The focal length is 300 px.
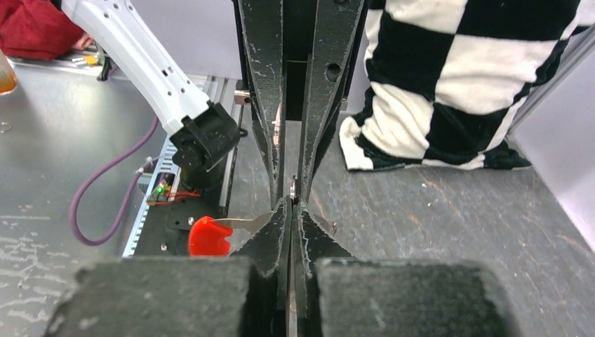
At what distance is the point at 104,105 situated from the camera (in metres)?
0.590

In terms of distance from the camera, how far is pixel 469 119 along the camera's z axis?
54.8cm

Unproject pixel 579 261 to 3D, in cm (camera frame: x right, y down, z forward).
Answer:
(52.7, 17.1, 56.1)

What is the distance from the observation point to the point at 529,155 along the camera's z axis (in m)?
0.761

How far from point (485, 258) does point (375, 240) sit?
201mm

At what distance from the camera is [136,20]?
37.4cm

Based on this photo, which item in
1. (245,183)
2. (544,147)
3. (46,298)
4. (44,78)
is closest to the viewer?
(46,298)

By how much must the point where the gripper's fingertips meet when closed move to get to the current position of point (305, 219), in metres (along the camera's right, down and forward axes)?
(0.005, 0.001, -0.039)

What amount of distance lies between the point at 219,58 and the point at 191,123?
1.172 feet

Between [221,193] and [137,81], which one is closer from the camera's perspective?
[137,81]

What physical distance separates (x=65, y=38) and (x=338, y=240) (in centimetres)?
71.3

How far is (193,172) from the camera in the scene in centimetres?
44.0

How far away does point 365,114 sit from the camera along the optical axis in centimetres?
64.7

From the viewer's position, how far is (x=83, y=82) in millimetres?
620

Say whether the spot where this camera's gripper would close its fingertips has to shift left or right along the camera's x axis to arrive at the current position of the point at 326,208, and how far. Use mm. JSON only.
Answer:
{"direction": "right", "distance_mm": 55}

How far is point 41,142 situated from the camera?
50.9cm

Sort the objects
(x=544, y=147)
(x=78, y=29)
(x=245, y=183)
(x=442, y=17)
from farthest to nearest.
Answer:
(x=544, y=147), (x=78, y=29), (x=245, y=183), (x=442, y=17)

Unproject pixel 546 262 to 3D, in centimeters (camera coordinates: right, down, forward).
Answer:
(45.5, 16.8, 54.6)

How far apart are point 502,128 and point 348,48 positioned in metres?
0.589

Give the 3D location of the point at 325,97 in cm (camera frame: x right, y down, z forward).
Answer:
(1.5, -3.7, 15.6)

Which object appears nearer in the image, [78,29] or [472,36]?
[472,36]

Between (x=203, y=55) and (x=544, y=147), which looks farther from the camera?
(x=544, y=147)

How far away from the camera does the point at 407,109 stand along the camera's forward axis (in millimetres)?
561

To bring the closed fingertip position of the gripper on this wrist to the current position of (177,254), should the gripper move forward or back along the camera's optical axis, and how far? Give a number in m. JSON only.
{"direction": "forward", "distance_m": 0.277}

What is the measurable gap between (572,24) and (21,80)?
3.117 feet

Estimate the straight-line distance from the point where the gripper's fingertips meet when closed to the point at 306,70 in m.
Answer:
0.068

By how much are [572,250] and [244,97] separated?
70.2 centimetres
